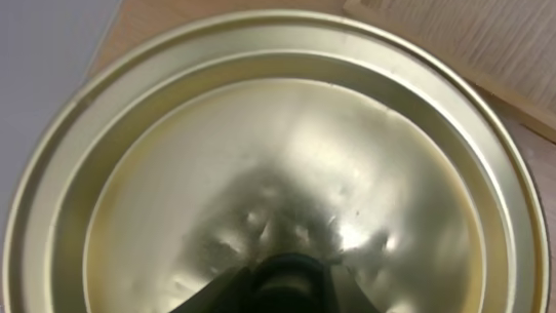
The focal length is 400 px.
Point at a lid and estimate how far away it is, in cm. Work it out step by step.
Position in the image: (251, 135)
Opposite edges: (19, 186), (541, 211)
Size in the image = sqrt((541 - 19)^2 + (211 - 186)^2) = 523 px
Actual size ≈ 16.6 cm
Depth = focal length * actual size / size in the image = 400 * 16.6 / 523 = 12.7 cm
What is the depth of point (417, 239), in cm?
14.0
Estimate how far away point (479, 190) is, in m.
0.13
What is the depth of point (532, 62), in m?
0.24
